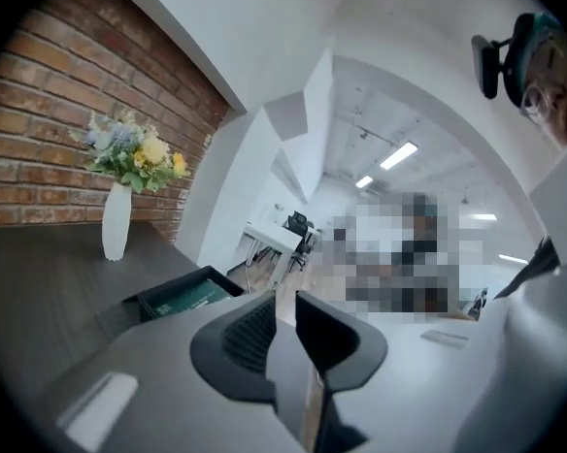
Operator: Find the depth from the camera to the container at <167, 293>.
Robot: 8.8 inches
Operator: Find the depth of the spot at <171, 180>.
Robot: 22.0 inches
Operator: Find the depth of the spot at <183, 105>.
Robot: 16.1 inches
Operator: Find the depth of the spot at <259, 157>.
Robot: 32.3 inches
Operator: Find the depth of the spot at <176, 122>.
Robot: 17.0 inches
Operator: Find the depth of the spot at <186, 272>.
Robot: 16.1 inches
